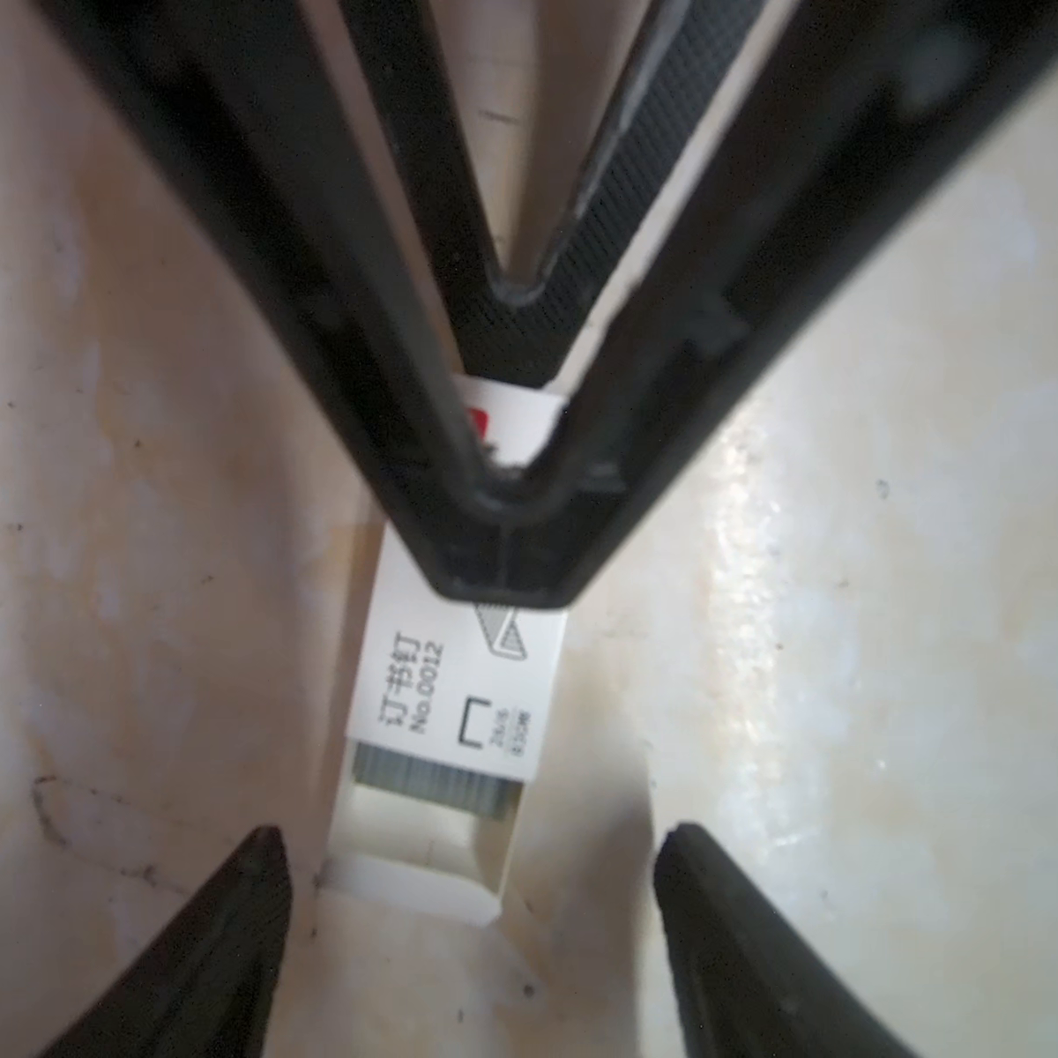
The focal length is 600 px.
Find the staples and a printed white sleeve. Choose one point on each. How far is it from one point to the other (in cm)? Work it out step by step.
Staples: at (434, 778), depth ≈ 9.5 cm
Printed white sleeve: at (460, 677), depth ≈ 9.0 cm
Gap in the image plane ≈ 1.7 cm
Depth gap = 9.5 − 9.0 = 0.5 cm
Straight-line distance = √(gap in the image plane² + depth gap²) = √(1.7² + 0.5²) = 1.8 cm
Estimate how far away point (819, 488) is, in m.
0.103
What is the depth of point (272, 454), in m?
0.107
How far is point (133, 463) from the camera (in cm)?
10.8
